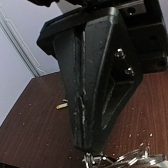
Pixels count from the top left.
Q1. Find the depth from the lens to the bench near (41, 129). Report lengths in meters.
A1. 0.551 m or so.

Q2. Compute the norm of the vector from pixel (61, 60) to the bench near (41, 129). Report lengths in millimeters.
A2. Close to 492 mm.

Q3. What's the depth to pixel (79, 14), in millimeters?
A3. Pixel (79, 14) sits about 110 mm away.

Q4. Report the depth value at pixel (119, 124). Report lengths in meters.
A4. Somewhere near 0.433 m.

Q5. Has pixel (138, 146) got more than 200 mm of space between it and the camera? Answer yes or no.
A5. yes

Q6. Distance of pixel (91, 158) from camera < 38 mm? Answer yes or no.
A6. no

